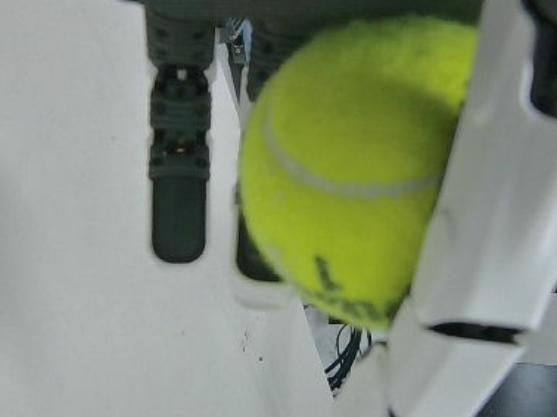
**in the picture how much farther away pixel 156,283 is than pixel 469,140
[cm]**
38.7cm

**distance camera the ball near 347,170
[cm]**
10.1cm

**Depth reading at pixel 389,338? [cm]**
10.8cm

